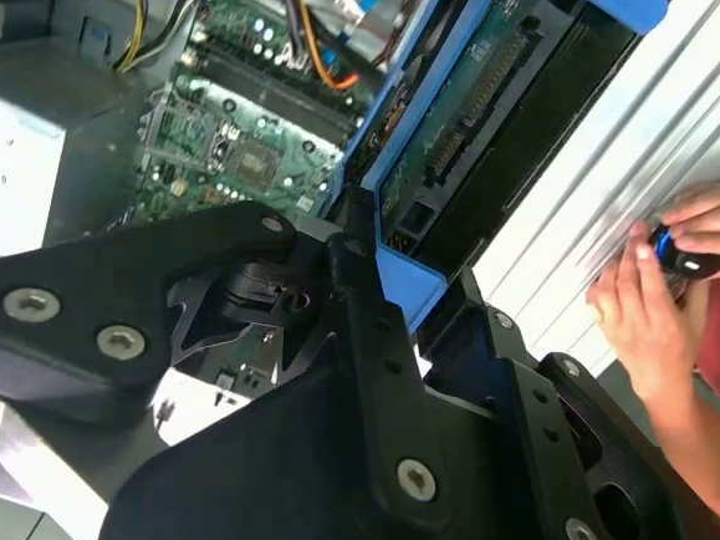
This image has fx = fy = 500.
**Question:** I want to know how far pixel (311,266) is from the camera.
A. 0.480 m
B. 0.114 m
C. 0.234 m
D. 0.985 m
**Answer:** B

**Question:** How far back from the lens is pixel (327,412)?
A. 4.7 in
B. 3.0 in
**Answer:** B

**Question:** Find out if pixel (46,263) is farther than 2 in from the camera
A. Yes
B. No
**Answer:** A

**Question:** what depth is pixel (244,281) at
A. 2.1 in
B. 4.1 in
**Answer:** B

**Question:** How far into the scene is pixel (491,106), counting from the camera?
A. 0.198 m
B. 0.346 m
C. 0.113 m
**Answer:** C

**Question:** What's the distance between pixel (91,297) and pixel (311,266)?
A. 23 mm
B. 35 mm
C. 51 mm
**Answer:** C

